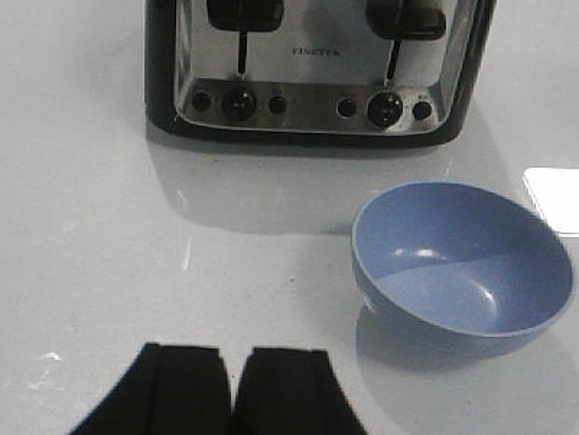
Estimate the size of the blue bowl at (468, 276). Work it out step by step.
Actual size ≈ 13.0 cm
Opposite edges: (352, 240), (568, 299)
Apparent size = √((568 - 352)² + (299 - 240)²) = 224 px
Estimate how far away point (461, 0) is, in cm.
51.4
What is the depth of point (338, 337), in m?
0.46
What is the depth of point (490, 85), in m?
0.70
